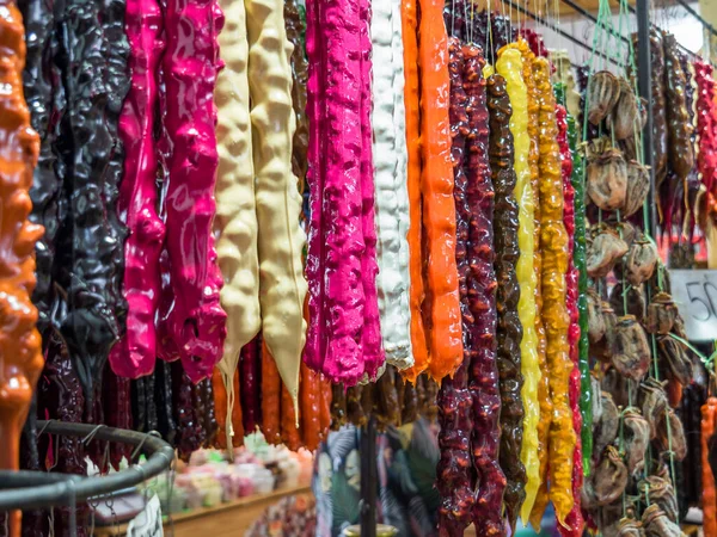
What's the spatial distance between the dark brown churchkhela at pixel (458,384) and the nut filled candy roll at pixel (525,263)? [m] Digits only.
0.115
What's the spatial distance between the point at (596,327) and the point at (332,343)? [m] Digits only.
0.408
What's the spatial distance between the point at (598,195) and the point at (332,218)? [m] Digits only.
0.414
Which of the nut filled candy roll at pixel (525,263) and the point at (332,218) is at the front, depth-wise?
point at (332,218)
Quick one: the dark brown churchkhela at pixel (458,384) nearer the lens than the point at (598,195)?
Yep.
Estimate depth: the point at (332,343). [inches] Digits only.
29.1
